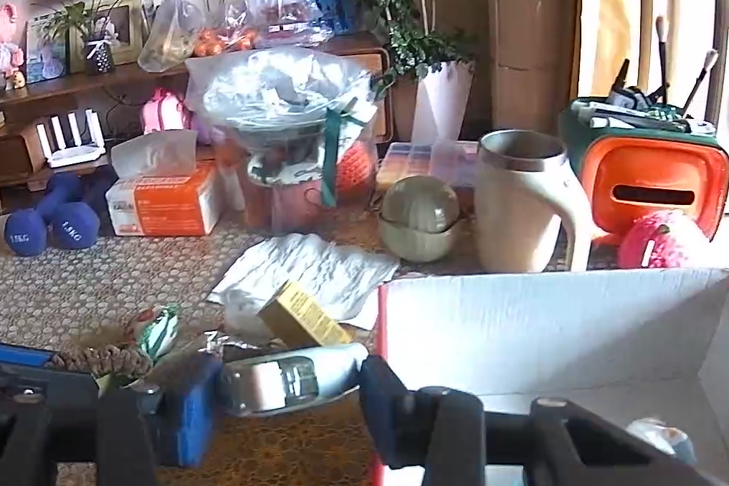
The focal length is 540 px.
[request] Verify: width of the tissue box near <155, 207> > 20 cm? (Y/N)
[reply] N
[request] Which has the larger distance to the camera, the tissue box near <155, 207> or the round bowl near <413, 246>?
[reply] the tissue box
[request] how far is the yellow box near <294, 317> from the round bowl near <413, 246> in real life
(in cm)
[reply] ~17.7 cm
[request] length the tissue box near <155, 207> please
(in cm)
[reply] ~14.8 cm
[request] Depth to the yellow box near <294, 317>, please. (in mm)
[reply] ~410 mm
